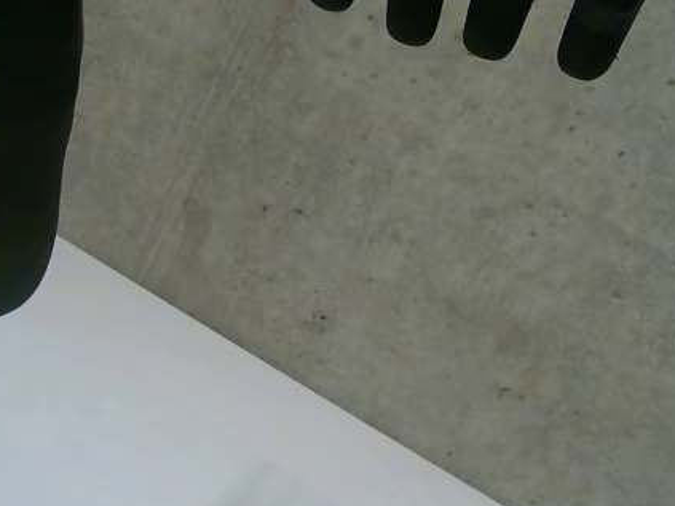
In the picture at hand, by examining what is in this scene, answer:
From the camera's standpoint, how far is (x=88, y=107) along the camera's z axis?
0.720 meters

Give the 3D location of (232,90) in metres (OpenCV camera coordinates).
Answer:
(-0.115, -0.178, 0.680)

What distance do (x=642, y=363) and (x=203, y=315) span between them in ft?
1.510

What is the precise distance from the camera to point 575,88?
604mm

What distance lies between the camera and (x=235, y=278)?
0.705 metres

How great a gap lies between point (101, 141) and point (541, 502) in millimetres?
625

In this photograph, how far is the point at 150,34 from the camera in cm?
69.2

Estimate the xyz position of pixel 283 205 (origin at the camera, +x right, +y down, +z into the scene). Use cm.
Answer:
(-5.9, -5.2, 68.2)

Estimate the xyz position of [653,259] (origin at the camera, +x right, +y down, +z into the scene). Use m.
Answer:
(0.299, 0.006, 0.608)

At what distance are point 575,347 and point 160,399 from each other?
1.312ft

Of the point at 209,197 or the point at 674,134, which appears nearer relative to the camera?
the point at 674,134

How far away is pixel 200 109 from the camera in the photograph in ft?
2.265

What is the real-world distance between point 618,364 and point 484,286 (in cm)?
14.8

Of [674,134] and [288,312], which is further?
[288,312]

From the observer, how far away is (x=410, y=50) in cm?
63.3

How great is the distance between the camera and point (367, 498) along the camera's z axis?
0.545m

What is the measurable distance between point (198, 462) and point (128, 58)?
0.464m

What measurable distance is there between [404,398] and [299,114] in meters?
0.323

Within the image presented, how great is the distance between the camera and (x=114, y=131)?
2.350 feet

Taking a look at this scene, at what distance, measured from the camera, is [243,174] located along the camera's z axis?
689mm
